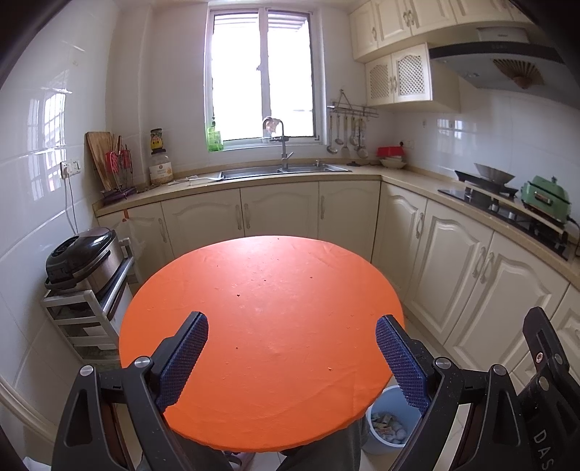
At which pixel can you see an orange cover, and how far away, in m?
(261, 326), 0.316 m

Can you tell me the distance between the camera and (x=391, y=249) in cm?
130.9

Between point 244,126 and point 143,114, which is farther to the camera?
point 244,126

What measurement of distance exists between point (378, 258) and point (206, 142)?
1.513m

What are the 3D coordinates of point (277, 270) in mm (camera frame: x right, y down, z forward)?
(-24, 34, 444)

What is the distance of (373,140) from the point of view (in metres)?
1.711

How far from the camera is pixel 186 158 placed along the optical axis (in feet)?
4.788

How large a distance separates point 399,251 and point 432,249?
0.272m

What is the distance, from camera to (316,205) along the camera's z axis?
4.475 ft

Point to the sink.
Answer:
(280, 170)

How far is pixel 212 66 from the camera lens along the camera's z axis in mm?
1251

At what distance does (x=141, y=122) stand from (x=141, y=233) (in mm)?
840

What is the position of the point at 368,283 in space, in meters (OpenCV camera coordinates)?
(0.144, 0.056, 0.396)

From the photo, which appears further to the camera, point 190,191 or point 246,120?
point 246,120

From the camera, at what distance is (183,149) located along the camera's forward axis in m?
1.422

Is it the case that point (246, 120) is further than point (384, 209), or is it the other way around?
point (246, 120)

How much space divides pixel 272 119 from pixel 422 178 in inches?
44.12

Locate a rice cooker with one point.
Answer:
[82,259]

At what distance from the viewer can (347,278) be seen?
41.2 centimetres

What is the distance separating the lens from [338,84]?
4.747 ft
